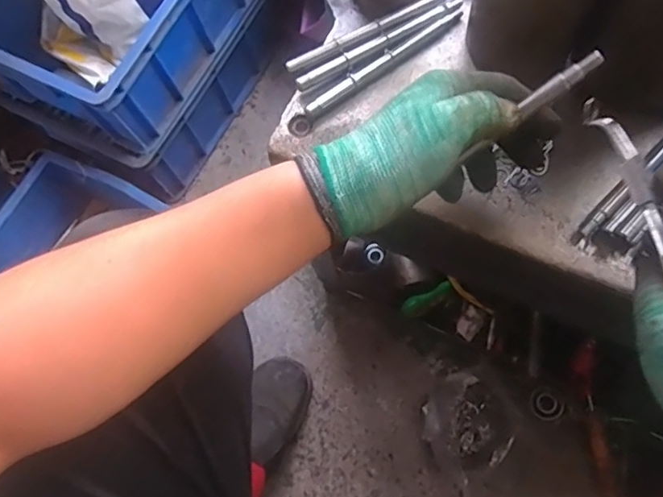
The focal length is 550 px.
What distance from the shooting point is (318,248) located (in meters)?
0.337

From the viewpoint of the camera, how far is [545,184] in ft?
1.374

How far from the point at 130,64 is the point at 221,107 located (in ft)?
0.800

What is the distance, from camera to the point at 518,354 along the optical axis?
77.9cm

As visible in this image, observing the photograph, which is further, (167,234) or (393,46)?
(393,46)

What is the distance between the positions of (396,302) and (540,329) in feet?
0.653

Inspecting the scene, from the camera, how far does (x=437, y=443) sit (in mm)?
727

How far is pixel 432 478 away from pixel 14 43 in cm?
88.0

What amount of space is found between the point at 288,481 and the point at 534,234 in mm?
546

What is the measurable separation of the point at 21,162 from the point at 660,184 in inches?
35.73

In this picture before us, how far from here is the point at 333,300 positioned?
857 millimetres

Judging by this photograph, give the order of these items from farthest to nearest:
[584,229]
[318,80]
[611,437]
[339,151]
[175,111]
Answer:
[175,111], [611,437], [318,80], [584,229], [339,151]

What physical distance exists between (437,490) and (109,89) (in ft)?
2.224

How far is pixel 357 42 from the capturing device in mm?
461

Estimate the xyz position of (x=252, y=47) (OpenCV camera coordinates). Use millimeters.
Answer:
(-127, -330, 902)

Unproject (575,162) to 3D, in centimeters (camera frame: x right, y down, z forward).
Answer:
(19.2, -6.8, 41.8)

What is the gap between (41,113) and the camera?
85.9 centimetres

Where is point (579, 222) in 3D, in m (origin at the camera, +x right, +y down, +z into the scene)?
(0.190, -0.020, 0.406)

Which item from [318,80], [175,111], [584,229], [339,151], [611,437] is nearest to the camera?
[339,151]

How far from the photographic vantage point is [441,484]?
75.9cm

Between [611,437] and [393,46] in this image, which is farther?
[611,437]

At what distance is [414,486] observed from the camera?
0.768m

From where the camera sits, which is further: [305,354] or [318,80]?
[305,354]
